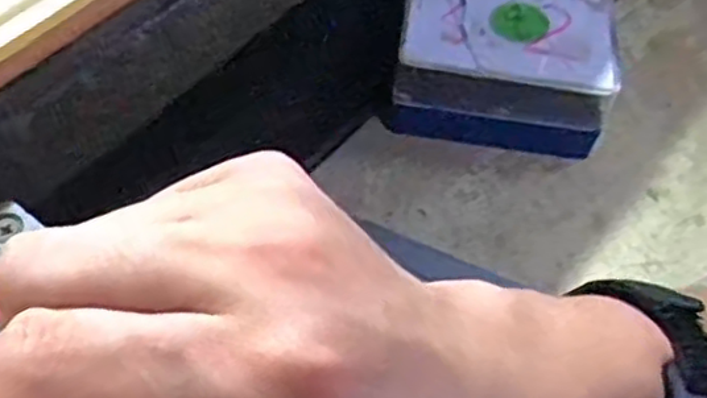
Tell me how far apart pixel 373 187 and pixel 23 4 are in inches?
8.93

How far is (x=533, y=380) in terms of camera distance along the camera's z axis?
0.222 meters

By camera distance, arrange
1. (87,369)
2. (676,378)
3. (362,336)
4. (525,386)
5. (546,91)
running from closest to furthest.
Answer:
1. (87,369)
2. (362,336)
3. (525,386)
4. (676,378)
5. (546,91)

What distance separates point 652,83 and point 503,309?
0.915ft

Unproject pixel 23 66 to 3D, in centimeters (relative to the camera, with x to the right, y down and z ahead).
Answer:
(-9.0, -3.6, 21.4)

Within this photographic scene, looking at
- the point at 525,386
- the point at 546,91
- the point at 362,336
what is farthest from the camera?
the point at 546,91

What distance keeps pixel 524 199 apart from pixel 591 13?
10.3cm

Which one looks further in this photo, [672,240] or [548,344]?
[672,240]

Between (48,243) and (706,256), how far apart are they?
1.097 feet

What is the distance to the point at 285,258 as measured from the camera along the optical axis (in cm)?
16.4

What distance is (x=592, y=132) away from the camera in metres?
0.409

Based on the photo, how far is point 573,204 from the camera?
407mm

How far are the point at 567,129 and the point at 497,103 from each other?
0.039 meters

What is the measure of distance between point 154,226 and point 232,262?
0.021m

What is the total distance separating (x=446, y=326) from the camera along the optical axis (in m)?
0.210

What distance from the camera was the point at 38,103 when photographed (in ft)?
0.727

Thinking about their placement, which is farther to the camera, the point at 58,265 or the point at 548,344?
the point at 548,344

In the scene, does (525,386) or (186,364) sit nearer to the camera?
(186,364)

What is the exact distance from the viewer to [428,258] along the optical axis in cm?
38.6

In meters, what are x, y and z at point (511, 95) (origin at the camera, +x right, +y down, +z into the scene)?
(0.076, -0.050, 0.395)

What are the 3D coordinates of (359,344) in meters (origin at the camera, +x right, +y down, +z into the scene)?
(0.001, 0.030, 0.167)

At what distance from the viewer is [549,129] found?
408mm

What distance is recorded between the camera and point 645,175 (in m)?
0.425
